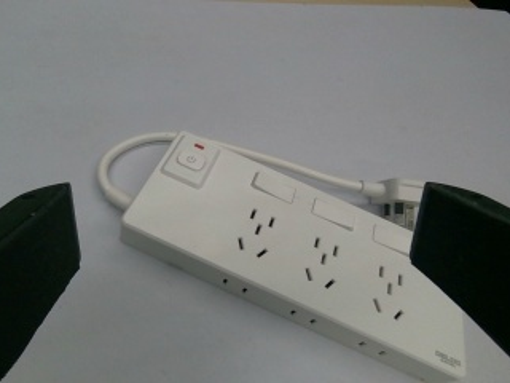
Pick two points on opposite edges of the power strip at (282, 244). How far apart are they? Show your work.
True size ≈ 21.2 cm
Opposite edges: (146, 182), (461, 326)
Size in pixels = √((461 - 146)² + (326 - 182)²) = 346 px
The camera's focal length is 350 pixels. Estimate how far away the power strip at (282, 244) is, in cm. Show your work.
Depth = focal length × true size / size in pixels = 350 × 21.2 / 346 = 21.4 cm
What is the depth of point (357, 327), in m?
0.195
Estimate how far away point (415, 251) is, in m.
0.090
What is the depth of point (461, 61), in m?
0.447
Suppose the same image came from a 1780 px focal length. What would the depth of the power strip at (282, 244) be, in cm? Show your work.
Depth = focal length × true size / size in pixels = 1780 × 21.2 / 346 = 109.1 cm
